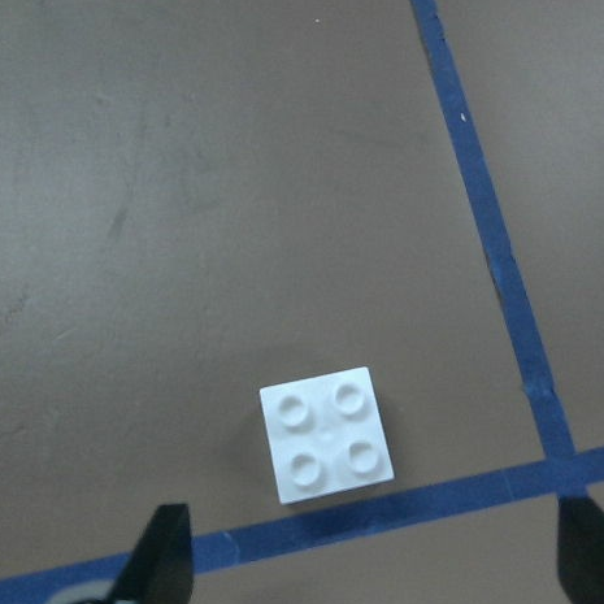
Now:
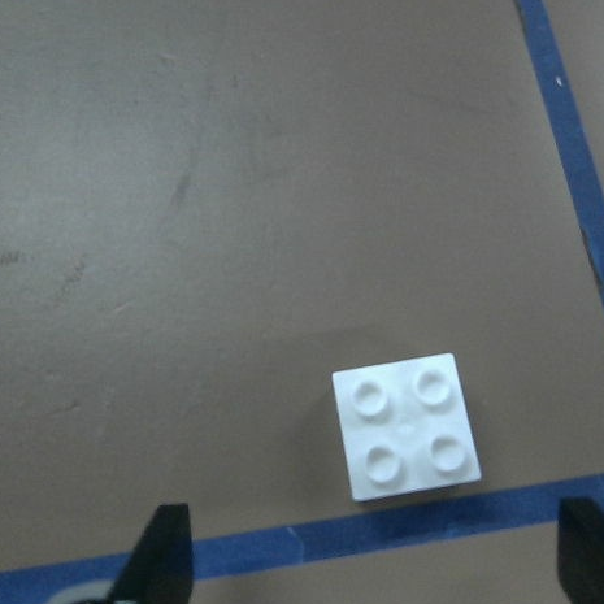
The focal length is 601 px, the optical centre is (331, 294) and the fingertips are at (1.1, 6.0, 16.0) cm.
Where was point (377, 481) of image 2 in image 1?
[301, 485]
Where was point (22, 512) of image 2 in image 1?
out of view
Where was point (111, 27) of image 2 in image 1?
[48, 71]
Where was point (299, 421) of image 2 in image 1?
[231, 434]
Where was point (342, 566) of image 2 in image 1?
[275, 566]
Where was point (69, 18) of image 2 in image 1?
[7, 62]
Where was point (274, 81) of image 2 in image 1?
[204, 119]
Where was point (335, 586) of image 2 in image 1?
[269, 583]
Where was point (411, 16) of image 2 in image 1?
[329, 58]
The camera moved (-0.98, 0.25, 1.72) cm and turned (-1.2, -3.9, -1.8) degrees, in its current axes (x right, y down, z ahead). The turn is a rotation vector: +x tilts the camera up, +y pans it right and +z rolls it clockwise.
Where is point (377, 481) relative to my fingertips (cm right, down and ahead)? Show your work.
Match in image 1: (301, 485)
Lens distortion: small
With the camera's turn undone = (301, 485) rotated by (1.2, 3.9, 1.8) degrees = (336, 471)
Shift in x = 336 - 377 = -41 px
Pixels from centre = 336 - 331 = 5 px
Depth = (focal length * move right - pixels from centre * move ahead) / shift = (601 * (-0.98) - 5 * 1.72) / (-41) = (-588.98 - 8.6) / (-41) = -597.58 / (-41) = 14.6 cm
Right of the camera = (x - centre x) * depth / focal length = (377 - 331) * 14.6 / 601 = 1.1 cm
Down from the camera = (y - centre y) * depth / focal length = (481 - 294) * 14.6 / 601 = 4.5 cm
From the fingertips = (right, down, depth) - fingertips = (1.1, 4.5, 14.6) - (1.1, 6.0, 16.0) = (0.0, -1.5, -1.4) cm
Between the fingers? maybe
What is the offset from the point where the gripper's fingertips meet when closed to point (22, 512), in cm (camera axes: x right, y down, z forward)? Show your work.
Match in image 1: out of view, so can't triangulate
Estimated depth ~ 16.1 cm
Right of the camera = (x - centre x) * depth / focal length = (22 - 331) * 16.1 / 601 = -8.3 cm
Down from the camera = (y - centre y) * depth / focal length = (512 - 294) * 16.1 / 601 = 5.8 cm
From the fingertips = (right, down, depth) - fingertips = (-8.3, 5.8, 16.1) - (1.1, 6.0, 16.0) = (-9.4, -0.2, 0.1) cm
Between the fingers? no
